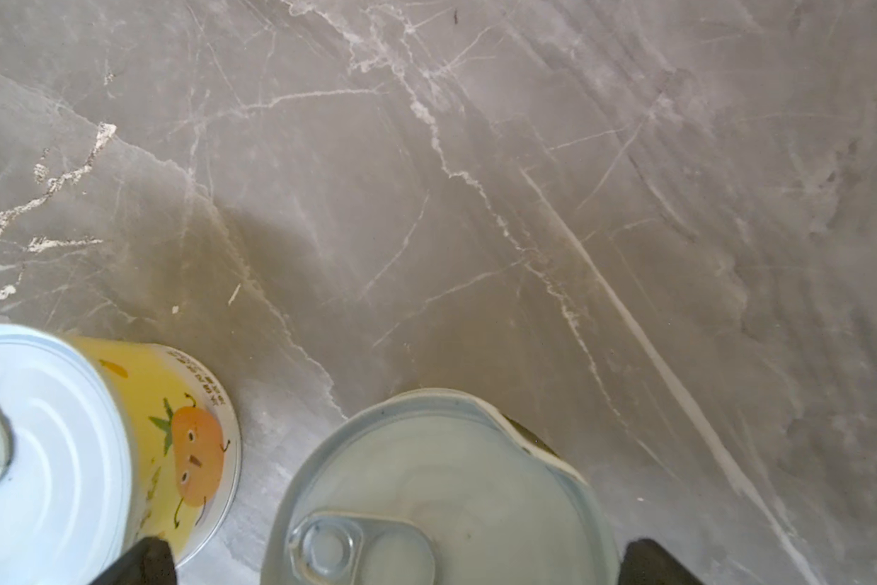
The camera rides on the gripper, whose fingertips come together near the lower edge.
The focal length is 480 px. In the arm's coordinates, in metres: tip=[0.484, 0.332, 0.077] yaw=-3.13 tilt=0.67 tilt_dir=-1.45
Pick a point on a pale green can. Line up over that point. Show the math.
Pale green can: at (437, 563)
Going straight down, the gripper lands at: (392, 559)
Gap right in the image ≈ 0.009 m
Gap up in the image ≈ -0.001 m
Image right, in the arm's axes = (cos(yaw), sin(yaw)) = (cos(-3.13), sin(-3.13)) = (-1.000, -0.012)
Image up, in the arm's axes = (-sin(yaw), cos(yaw)) = (0.012, -1.000)
Move = gap right × image right + gap up × image up = 0.009 × (-1.000, -0.012) + (-0.001) × (0.012, -1.000) = (-0.009, 0.001) m
Target = tip + move = (0.484, 0.332) + (-0.009, 0.001) = (0.475, 0.333) m
Distance to move = √((-0.009)² + 0.001²) = 0.009 m
Lined up already (within 0.02 m)? 0.009 < 0.02, so yes
